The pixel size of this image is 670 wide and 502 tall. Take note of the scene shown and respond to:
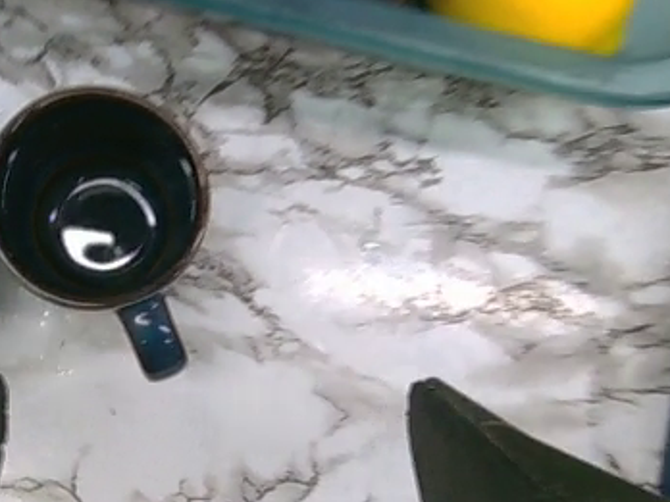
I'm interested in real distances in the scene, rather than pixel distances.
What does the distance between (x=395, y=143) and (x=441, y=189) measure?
0.089 ft

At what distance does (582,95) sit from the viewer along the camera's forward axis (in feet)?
0.816

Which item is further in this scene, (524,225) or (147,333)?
(524,225)

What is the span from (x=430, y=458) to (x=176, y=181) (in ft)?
0.455

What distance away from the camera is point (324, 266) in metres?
0.305

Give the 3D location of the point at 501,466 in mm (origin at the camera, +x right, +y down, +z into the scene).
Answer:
(22, 28, 101)

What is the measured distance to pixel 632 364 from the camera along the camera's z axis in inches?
13.37

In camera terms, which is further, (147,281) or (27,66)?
(27,66)

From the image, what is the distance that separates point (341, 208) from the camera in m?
0.309

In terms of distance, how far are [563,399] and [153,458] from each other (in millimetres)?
174

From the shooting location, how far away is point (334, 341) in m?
0.304

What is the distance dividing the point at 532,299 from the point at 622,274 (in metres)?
0.044

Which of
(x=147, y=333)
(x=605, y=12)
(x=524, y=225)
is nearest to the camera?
(x=147, y=333)

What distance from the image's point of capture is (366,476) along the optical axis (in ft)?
0.995

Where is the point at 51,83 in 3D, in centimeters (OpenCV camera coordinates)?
(-10.8, -6.4, 28.1)

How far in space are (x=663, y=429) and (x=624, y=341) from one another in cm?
4.3

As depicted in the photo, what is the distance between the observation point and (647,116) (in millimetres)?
350

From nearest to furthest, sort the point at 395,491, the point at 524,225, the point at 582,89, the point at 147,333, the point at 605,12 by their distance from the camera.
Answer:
the point at 147,333
the point at 582,89
the point at 605,12
the point at 395,491
the point at 524,225

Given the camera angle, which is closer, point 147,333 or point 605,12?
point 147,333

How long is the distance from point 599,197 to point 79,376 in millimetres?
230

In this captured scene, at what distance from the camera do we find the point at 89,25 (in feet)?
0.940

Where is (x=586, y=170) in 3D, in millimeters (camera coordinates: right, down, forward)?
(106, -34, 340)

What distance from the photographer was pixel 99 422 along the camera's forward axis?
27.6 cm
